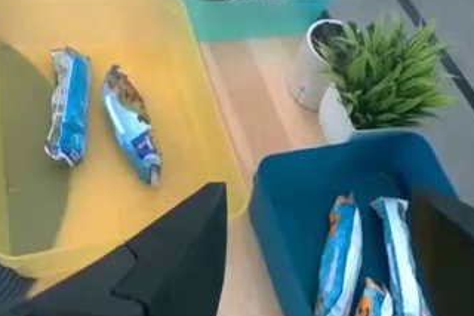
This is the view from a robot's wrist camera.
Prompt: Say the gripper slides left. Does it end up farther from the yellow tray at (67,211)? Answer yes or no.
Response: no

Prompt: Along the image's horizontal axis, which side of the blue tray at (376,166) do the jaws fall on?
Response: left

